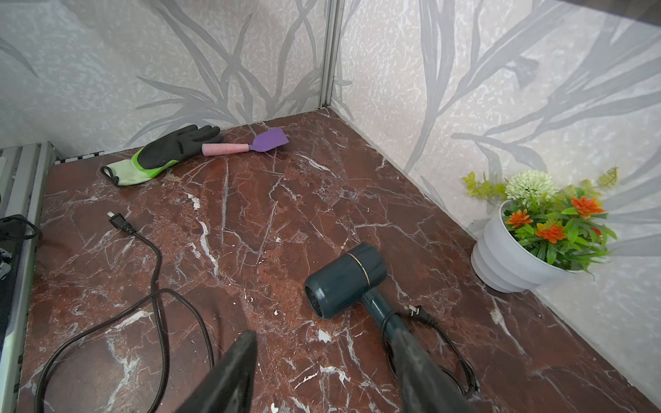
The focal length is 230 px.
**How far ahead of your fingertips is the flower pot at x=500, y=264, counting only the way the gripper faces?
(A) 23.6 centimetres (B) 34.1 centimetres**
A

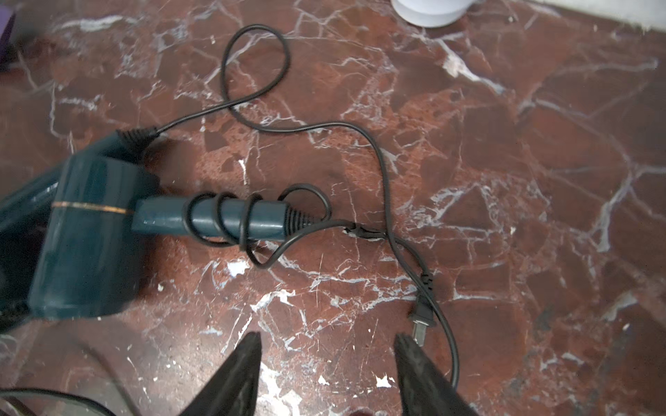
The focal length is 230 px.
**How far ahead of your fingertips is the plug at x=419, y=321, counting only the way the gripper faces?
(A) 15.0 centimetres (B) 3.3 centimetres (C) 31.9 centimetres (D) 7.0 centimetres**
D

